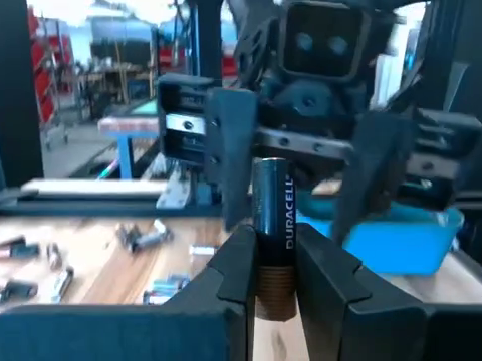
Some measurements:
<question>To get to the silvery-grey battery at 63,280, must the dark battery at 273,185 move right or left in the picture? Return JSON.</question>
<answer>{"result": "left"}</answer>
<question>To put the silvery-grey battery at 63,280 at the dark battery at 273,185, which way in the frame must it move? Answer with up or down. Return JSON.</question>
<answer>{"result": "up"}</answer>
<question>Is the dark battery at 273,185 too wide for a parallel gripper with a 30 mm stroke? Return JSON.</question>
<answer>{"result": false}</answer>
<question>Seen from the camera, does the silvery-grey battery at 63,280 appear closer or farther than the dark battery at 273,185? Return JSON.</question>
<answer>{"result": "farther"}</answer>
